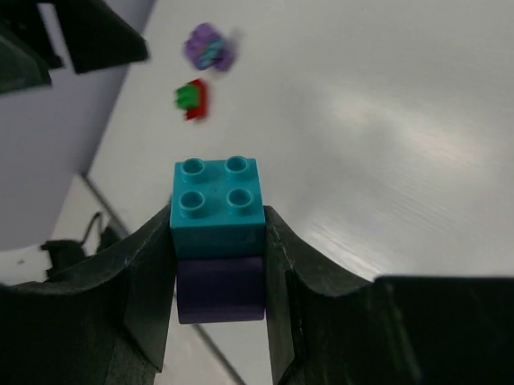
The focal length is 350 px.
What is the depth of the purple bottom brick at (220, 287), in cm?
12.4
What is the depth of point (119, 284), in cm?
6.9
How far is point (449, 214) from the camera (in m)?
0.315
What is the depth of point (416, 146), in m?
0.341
